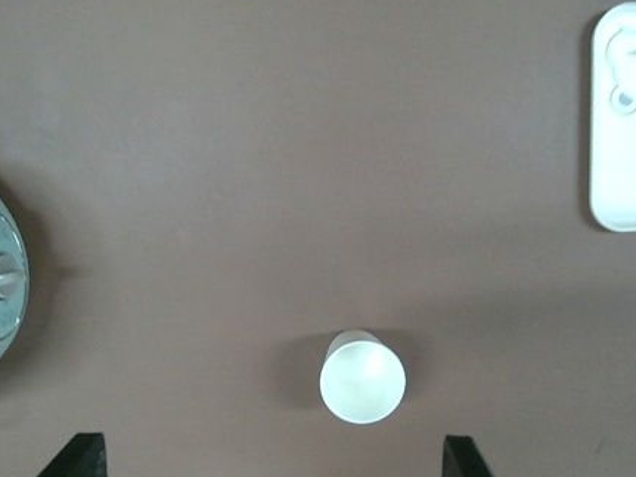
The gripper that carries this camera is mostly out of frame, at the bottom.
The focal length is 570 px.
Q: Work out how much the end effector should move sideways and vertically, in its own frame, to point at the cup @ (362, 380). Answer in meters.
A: The alignment correction needed for the cup @ (362, 380) in the gripper frame is 0.057 m right and 0.086 m down.
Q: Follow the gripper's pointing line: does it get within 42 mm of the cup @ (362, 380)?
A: nope
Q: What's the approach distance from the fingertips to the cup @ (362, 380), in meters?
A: The approach depth from the fingertips to the cup @ (362, 380) is about 0.346 m.
